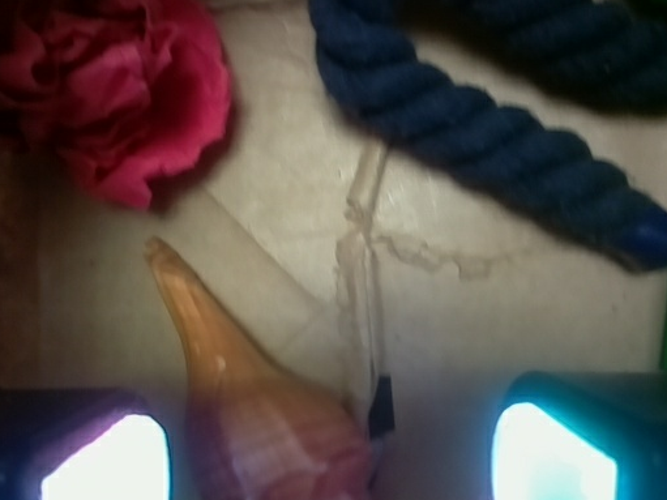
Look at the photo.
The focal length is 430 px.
Measured from the camera, pixel (x=475, y=367) is 9.8 cm away.
Measured point to point, pixel (x=321, y=417) and pixel (x=136, y=47) are 7.2 cm apart.
In the real scene, the shell at (x=263, y=431) and pixel (x=131, y=325) are separated by 5.4 cm, point to point.
Looking through the camera, pixel (x=131, y=325) is about 10.7 cm away.
Looking through the camera, the shell at (x=263, y=431) is about 7.4 cm away.
From the lens, pixel (x=136, y=47) is about 7.1 cm away.
Seen from the camera, pixel (x=90, y=316) lies at a depth of 10.9 cm.
Looking through the camera, pixel (x=321, y=417) is about 7.7 cm away.
